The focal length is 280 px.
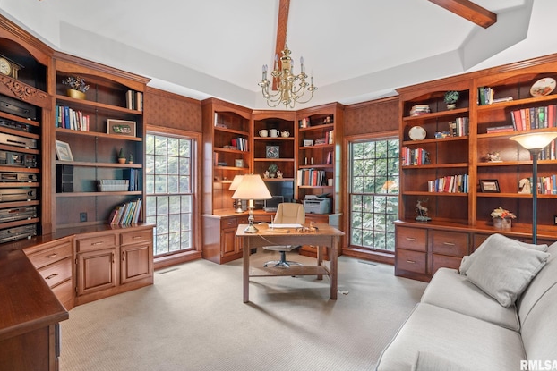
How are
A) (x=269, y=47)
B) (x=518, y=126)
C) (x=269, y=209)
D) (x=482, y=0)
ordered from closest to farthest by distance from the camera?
1. (x=482, y=0)
2. (x=518, y=126)
3. (x=269, y=47)
4. (x=269, y=209)

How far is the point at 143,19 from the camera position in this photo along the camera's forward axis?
10.5ft

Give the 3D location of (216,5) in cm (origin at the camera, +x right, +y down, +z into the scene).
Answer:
(-74, -214, 326)

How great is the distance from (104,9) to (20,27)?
81cm

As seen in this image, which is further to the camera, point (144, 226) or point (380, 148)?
point (380, 148)

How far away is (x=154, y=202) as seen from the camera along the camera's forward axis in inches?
169

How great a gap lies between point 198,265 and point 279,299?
1746 mm

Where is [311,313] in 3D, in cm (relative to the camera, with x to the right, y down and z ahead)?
(33, 130, 281)

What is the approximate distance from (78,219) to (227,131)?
2.62m

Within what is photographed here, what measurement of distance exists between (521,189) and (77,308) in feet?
17.2

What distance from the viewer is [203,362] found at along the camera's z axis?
6.74ft

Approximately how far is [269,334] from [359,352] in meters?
0.75

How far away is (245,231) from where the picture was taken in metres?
3.25

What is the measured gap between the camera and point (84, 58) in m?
3.13

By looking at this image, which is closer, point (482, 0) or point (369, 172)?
point (482, 0)

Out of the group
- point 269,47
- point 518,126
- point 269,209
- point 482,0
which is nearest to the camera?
point 482,0

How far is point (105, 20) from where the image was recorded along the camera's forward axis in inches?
121

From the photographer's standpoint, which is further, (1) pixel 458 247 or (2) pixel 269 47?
(2) pixel 269 47

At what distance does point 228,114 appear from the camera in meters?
5.17

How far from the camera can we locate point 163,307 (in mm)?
2938

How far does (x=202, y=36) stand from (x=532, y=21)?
3543 mm

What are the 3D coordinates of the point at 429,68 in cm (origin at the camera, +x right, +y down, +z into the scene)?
(206, -160, 377)

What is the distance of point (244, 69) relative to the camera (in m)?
4.51
